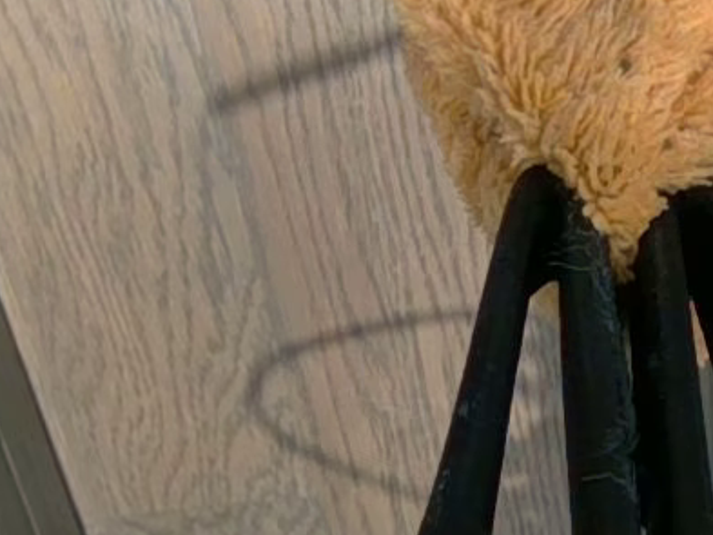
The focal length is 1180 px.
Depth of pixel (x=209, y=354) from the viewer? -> I'd estimate 53.6 centimetres.
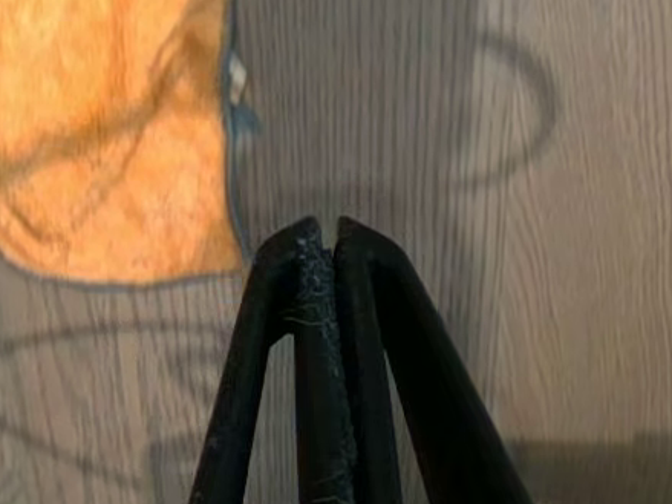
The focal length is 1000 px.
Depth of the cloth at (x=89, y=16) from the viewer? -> I'd estimate 42.2 centimetres.
